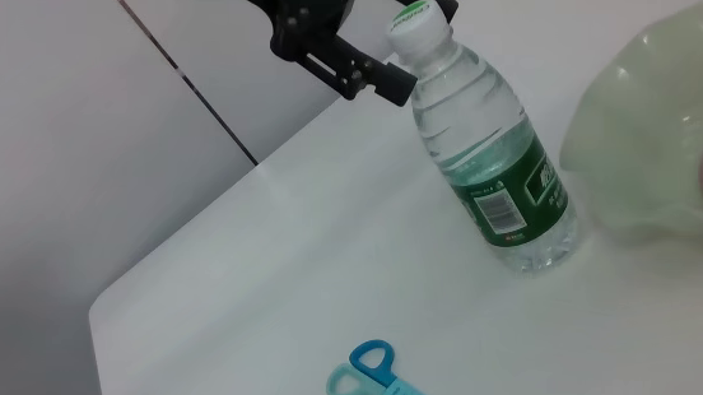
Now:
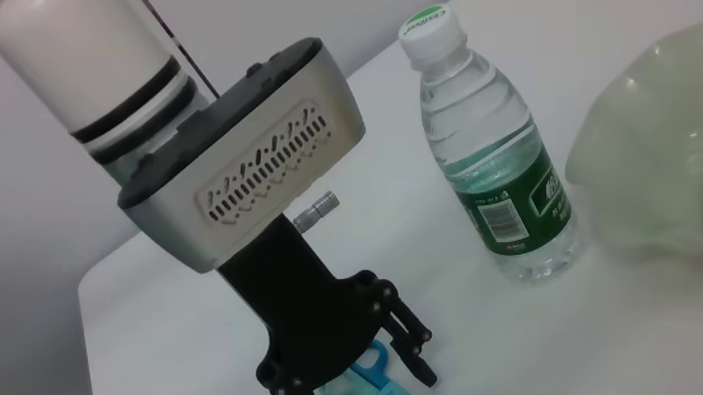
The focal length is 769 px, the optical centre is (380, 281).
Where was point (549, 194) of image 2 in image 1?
[544, 182]
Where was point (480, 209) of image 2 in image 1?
[477, 201]
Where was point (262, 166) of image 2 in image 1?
moved
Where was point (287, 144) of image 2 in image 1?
moved
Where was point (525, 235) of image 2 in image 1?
[523, 224]
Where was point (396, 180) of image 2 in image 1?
[396, 185]
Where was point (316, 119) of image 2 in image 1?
moved
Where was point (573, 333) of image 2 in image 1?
[576, 319]
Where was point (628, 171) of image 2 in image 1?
[622, 157]
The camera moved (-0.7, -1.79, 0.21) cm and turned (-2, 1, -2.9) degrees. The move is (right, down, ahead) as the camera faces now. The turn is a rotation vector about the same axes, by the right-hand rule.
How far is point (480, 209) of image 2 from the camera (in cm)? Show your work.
Same point in image 1: (477, 201)
Lens distortion: small
With the camera's turn undone = (477, 201) rotated by (2, -1, 2.9) degrees = (468, 179)
Shift in y = 179 − 209 = -30 px
Pixels from centre = 179 − 281 = -102 px
Depth = (focal length × move down − pixels from centre × move ahead) / shift = (769 × (-1.79) − (-102) × 0.21) / (-30) = (-1376.51 − (-21.42)) / (-30) = -1355.09 / (-30) = 45.2 cm
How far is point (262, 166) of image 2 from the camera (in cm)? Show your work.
Same point in image 1: it moved, so can't triangulate
Estimated depth ≈ 30.4 cm
